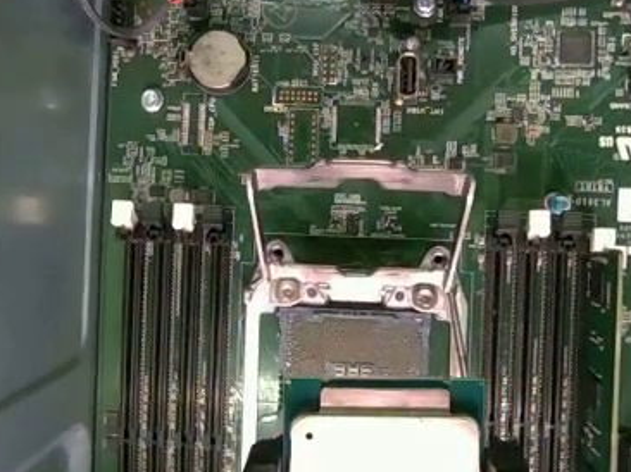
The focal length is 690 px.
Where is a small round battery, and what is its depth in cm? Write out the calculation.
Location: (219, 61)
Opposite edges: (199, 83), (234, 35)
Apparent size = √((234 − 199)² + (83 − 35)²) = 59 px
Actual size ≈ 2.1 cm
Depth = focal length × actual size ÷ apparent size = 690 × 2.1 ÷ 59 = 24.6 cm
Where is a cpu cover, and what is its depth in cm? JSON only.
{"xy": [361, 180], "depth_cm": 23.5}
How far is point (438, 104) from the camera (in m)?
0.236
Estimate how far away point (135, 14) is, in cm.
24.3
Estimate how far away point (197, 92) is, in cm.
24.1
